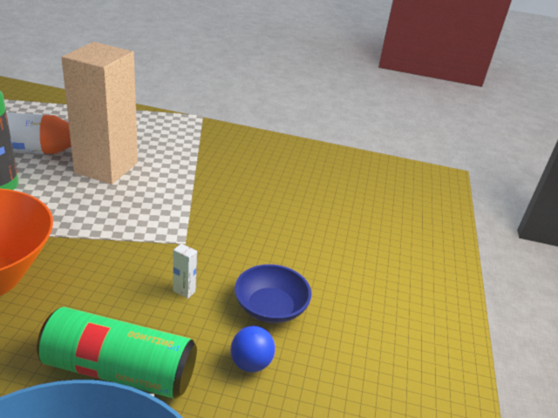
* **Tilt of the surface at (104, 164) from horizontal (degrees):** 90
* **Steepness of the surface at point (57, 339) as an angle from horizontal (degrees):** 43
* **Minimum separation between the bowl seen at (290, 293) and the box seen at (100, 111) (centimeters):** 26.3
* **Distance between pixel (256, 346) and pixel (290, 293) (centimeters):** 11.8
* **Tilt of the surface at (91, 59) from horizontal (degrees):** 2
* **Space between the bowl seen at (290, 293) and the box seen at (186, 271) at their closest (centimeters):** 4.4
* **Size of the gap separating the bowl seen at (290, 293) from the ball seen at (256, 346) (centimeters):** 1.9
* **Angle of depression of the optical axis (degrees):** 35
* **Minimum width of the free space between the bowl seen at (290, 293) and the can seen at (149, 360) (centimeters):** 7.2
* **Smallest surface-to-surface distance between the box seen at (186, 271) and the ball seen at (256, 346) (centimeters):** 8.7
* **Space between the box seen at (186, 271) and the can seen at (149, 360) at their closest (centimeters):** 8.2
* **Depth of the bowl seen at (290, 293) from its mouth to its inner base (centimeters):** 2.0
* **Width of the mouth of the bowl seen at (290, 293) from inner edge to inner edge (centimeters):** 7.7
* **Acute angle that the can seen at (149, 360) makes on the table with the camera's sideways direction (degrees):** 12
